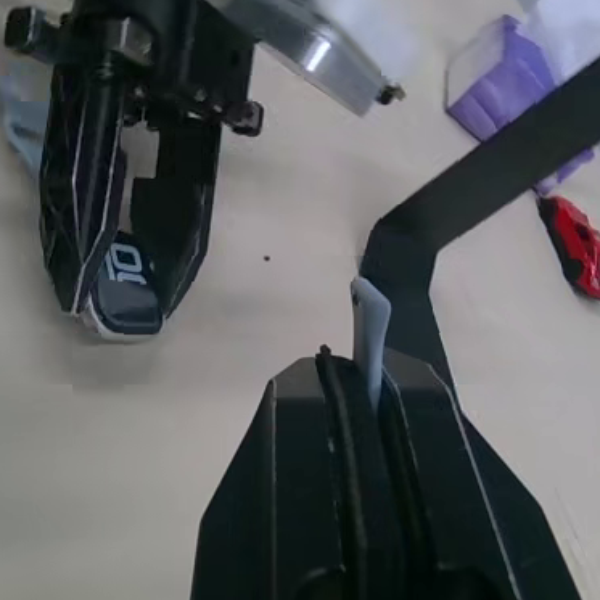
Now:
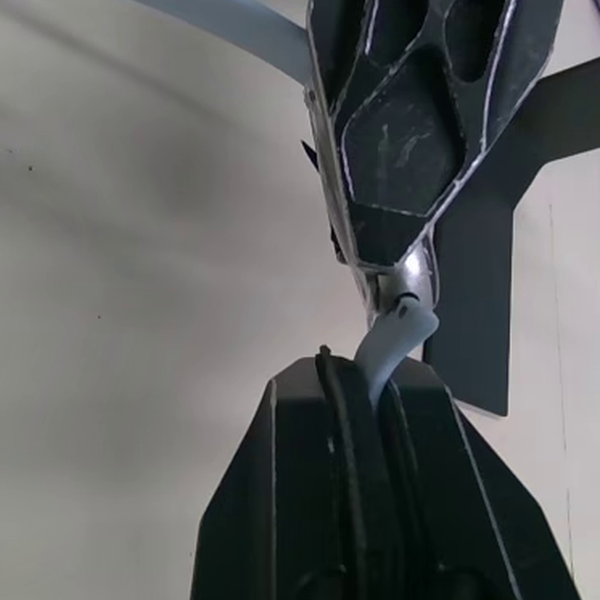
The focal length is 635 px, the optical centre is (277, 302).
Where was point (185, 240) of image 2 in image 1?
[193, 380]
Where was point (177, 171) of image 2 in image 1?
[176, 337]
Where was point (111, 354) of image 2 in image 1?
[165, 467]
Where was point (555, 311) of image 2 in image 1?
[492, 356]
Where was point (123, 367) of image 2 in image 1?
[175, 473]
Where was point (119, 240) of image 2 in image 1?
[151, 392]
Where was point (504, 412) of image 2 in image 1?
hidden
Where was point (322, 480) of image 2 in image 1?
on the gripper
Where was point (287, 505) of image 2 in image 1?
on the gripper
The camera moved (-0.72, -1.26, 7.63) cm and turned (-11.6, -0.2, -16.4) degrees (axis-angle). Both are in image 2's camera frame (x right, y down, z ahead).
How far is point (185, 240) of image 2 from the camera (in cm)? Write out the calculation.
Match in image 1: (193, 380)
Lens distortion: small
Corrected for the turn = (193, 380) rotated by (11.6, 0.2, 16.4) degrees = (195, 226)
Parallax in y = 226 − 240 = -14 px
Pixels from centre = 226 − 302 = -76 px
Depth = (focal length × move down − pixels from centre × move ahead) ÷ parallax = (635 × (-1.26) − (-76) × 7.63) ÷ (-14) = (-800.1 − (-579.88)) ÷ (-14) = -220.22 ÷ (-14) = 15.7 cm
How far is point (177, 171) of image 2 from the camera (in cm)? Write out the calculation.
Match in image 1: (176, 337)
Lens distortion: small
Corrected for the turn = (176, 337) rotated by (11.6, 0.2, 16.4) degrees = (190, 179)
Parallax in x = 190 − 177 = 13 px
Pixels from centre = 190 − 277 = -87 px
Depth = (focal length × move right − pixels from centre × move ahead) ÷ parallax = (635 × (-0.72) − (-87) × 7.63) ÷ 13 = (-457.2 − (-663.81)) ÷ 13 = 206.61 ÷ 13 = 15.9 cm
